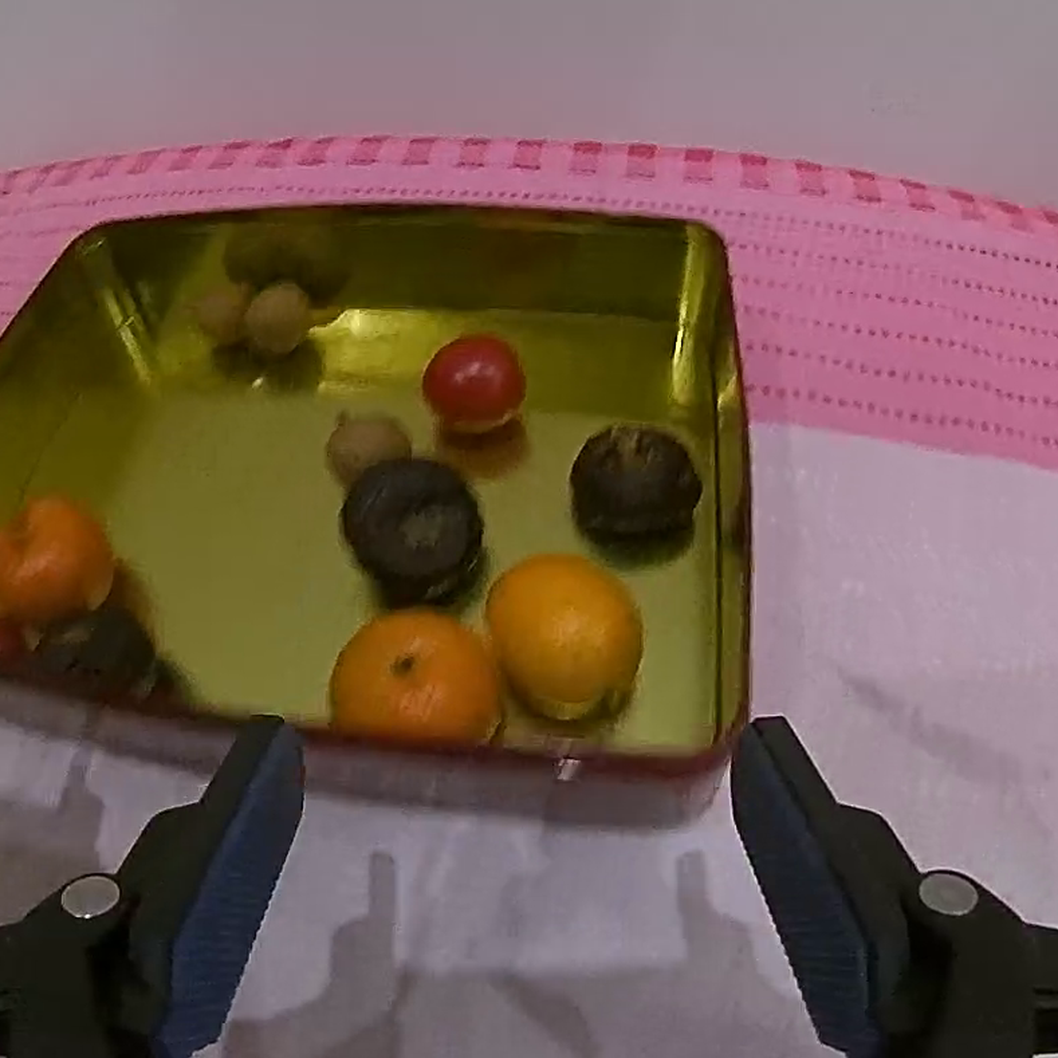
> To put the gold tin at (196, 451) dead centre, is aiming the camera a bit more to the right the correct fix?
no
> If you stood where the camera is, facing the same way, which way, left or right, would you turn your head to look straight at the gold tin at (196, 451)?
left
